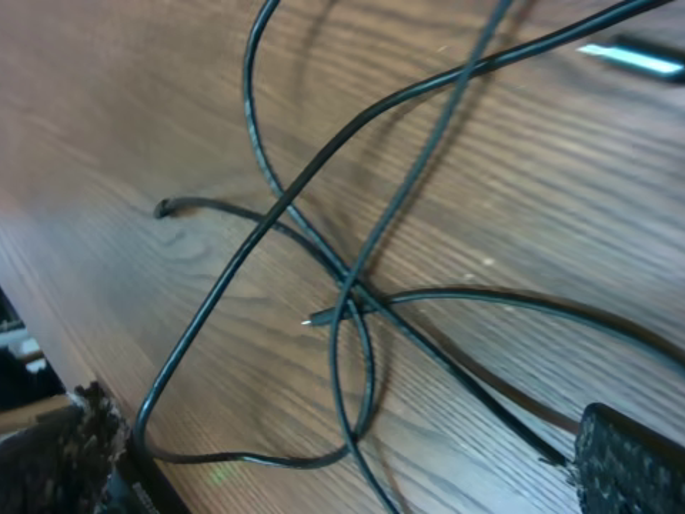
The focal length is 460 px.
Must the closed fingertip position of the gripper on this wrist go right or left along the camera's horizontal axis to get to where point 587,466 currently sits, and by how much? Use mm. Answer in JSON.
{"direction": "right", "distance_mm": 46}

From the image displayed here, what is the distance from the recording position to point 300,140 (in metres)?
0.242

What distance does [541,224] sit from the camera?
0.549 ft

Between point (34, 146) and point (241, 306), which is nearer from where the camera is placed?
point (241, 306)

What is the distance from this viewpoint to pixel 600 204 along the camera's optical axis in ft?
0.505

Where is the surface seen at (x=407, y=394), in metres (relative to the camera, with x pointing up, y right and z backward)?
(-0.064, 0.030, -0.214)

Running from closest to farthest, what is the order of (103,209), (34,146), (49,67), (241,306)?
(241,306) → (103,209) → (49,67) → (34,146)

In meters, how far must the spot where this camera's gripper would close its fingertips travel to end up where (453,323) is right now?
0.110

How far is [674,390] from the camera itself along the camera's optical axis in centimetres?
14.5

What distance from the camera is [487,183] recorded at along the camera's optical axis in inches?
7.05

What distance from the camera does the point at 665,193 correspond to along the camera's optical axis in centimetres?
14.2

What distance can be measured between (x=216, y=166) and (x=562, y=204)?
207 mm

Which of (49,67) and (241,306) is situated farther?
(49,67)

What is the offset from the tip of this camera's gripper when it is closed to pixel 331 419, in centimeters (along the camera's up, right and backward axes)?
(-5.2, -0.8, -15.3)

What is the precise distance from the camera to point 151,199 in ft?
1.136

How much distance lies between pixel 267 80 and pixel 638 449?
9.35 inches

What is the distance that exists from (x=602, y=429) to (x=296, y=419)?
207mm

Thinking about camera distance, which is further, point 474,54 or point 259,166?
point 259,166

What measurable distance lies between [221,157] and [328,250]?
0.339ft

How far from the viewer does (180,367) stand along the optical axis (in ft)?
1.133

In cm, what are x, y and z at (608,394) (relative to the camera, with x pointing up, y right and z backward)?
(-4.8, 9.3, -15.8)

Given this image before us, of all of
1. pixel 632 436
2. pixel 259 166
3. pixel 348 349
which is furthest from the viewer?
pixel 259 166

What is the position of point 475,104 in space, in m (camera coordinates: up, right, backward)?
(0.059, 0.052, -0.179)

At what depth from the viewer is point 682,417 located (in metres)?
0.145

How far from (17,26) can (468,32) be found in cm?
52.9

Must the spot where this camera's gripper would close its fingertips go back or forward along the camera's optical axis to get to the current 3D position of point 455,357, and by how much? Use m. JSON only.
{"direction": "forward", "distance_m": 0.101}

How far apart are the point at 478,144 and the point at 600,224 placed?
5.4cm
